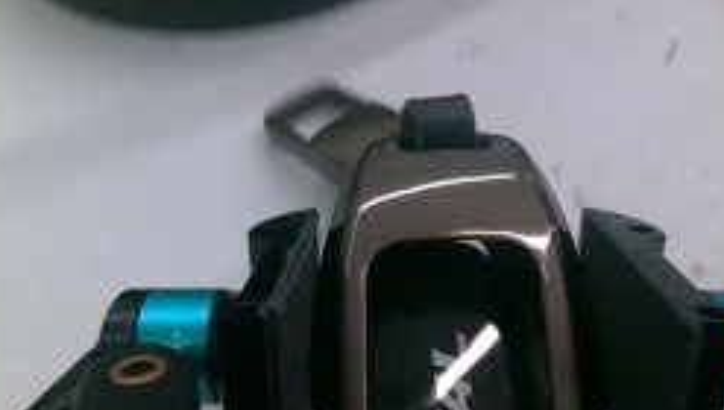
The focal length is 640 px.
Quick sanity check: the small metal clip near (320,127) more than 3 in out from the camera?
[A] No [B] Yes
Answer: [B]
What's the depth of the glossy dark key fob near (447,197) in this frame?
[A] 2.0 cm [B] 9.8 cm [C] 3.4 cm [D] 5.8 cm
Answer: [B]
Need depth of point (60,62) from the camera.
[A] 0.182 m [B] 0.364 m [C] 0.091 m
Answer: [A]
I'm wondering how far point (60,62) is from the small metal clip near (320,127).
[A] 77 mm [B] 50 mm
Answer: [A]
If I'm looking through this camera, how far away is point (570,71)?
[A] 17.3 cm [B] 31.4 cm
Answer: [A]
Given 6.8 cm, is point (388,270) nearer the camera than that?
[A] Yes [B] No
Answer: [B]
